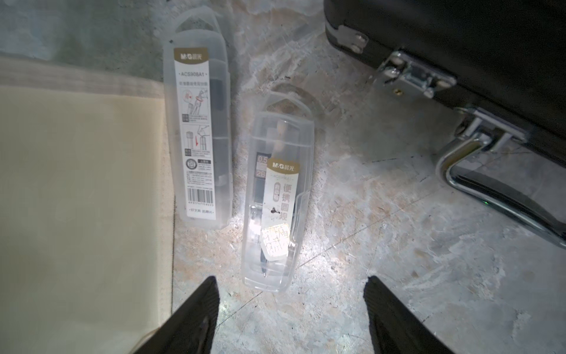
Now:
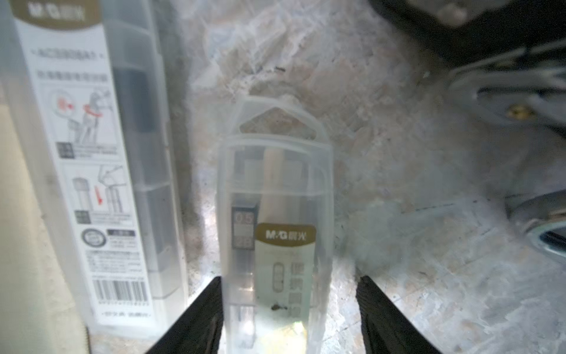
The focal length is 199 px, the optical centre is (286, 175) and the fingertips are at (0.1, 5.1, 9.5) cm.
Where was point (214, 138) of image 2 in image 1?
[251, 116]
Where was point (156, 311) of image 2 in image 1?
[217, 210]
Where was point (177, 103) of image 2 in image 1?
[234, 97]
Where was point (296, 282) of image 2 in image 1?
[286, 196]
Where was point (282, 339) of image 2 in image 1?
[275, 233]
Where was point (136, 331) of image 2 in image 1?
[205, 222]
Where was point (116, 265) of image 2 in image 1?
[199, 180]
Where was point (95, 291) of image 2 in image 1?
[187, 195]
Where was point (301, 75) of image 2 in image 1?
[298, 80]
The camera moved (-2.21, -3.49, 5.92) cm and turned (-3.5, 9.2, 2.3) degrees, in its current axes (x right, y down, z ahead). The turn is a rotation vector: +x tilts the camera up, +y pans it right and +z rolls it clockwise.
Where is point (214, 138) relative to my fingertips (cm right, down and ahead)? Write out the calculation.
In image 1: (251, 116)
Lens distortion: small, but non-square pixels can throw off triangulation
Estimated depth: about 8.3 cm
Right of the camera: about -3.1 cm
Down from the camera: about -1.4 cm
From the fingertips = (right, down, depth) - fingertips = (-3.1, -1.4, 8.3) - (0.1, 5.1, 9.5) = (-3.2, -6.5, -1.2) cm
Would closing now pinch that exact spot? no
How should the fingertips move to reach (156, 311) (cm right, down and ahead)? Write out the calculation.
In image 1: (217, 210)
Lens distortion: small
Corrected for the turn = (217, 210) rotated by (3.5, -9.2, -2.3) degrees = (181, 203)
Parallax in y = 203 - 311 = -108 px
Pixels from centre = 203 - 175 = 28 px
Depth = (focal length * move down - pixels from centre * move ahead) / parallax = (199 * (-3.49) - 28 * 5.92) / (-108) = (-694.51 - 165.76) / (-108) = -860.27 / (-108) = 8.0 cm
Right of the camera: about -5.2 cm
Down from the camera: about 5.1 cm
From the fingertips = (right, down, depth) - fingertips = (-5.2, 5.1, 8.0) - (0.1, 5.1, 9.5) = (-5.3, 0.0, -1.5) cm
Would closing now pinch that exact spot? no
